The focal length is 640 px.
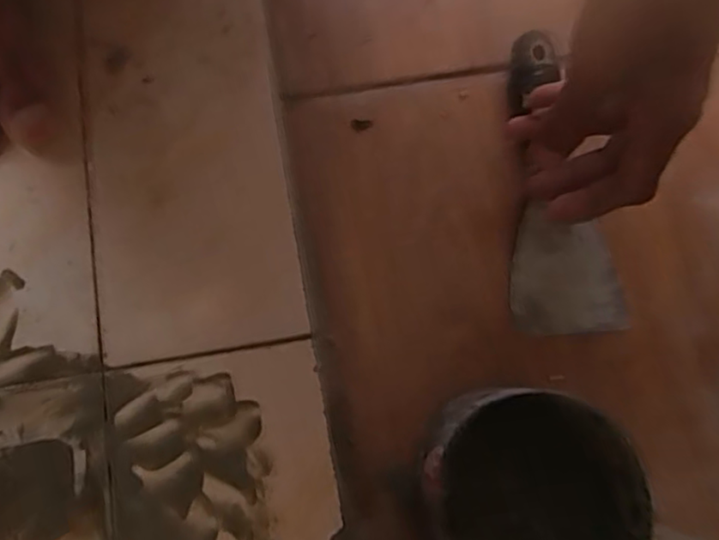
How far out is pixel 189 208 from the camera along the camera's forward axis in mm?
382

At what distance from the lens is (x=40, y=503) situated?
31.8cm

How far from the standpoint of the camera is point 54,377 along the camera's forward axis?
357mm

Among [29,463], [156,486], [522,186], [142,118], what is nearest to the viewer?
[29,463]

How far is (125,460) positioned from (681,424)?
32.9 centimetres

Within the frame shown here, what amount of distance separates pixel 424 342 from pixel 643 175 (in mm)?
163

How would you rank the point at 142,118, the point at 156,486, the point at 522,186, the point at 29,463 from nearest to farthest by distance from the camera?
the point at 29,463 → the point at 156,486 → the point at 142,118 → the point at 522,186

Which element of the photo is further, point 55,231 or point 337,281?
point 337,281

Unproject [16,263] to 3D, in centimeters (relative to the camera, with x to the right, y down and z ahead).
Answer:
(-20.2, -0.4, 36.8)

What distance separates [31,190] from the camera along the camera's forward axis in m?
0.376

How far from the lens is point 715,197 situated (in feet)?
1.467

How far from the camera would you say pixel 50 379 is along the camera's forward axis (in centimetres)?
35.7

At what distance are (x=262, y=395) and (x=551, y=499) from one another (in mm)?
177

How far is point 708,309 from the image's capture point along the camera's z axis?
1.412 ft

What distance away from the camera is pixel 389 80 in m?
0.445

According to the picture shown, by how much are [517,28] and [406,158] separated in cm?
12.7

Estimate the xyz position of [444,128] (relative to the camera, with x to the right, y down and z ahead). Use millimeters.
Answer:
(58, -98, 442)

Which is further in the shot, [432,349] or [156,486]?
[432,349]

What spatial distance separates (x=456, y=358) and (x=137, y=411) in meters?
0.195

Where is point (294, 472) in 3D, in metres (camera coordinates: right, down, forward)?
(-0.036, 0.108, 0.356)

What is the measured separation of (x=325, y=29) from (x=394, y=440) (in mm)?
285

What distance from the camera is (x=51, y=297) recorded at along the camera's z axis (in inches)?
14.41

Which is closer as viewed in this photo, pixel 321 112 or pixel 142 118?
pixel 142 118
